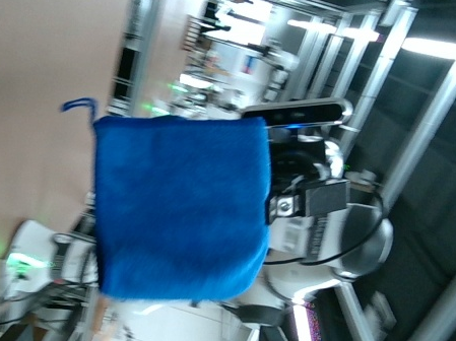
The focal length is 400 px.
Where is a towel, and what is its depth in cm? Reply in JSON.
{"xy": [183, 207], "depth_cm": 20.4}
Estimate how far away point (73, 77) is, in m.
1.118
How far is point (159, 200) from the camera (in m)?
0.205
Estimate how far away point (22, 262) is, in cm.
101.9
